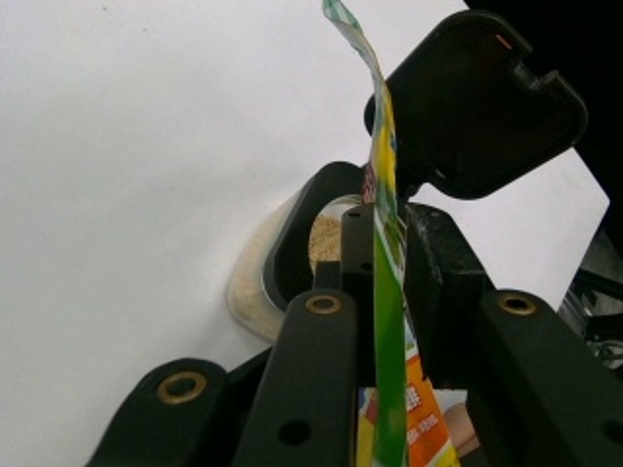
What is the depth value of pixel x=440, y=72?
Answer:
15.9 cm.
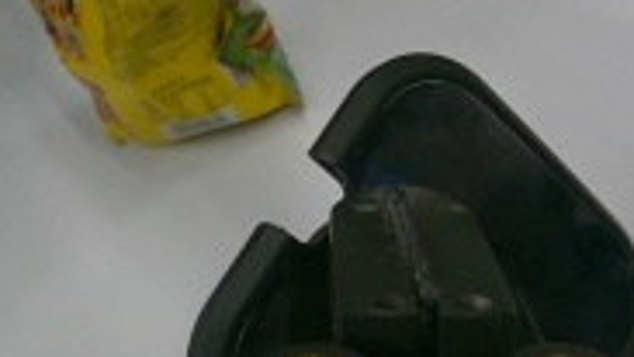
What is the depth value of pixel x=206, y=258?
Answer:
30.0 cm.
